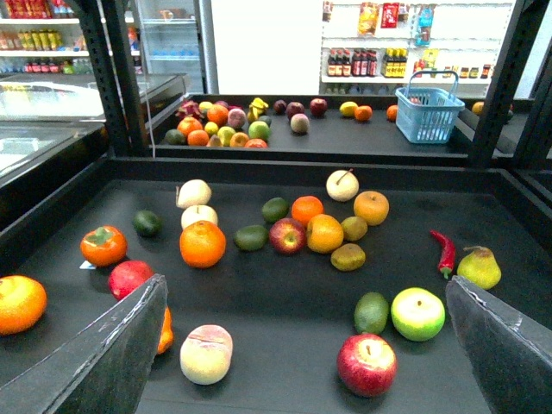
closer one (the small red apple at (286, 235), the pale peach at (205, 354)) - The pale peach.
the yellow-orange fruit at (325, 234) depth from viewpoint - 74.9 cm.
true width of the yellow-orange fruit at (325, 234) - 8.2 cm.
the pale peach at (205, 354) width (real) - 7.7 cm.
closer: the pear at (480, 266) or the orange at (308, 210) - The pear.
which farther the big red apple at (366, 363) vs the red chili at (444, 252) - The red chili.
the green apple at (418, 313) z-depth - 56.0 cm.
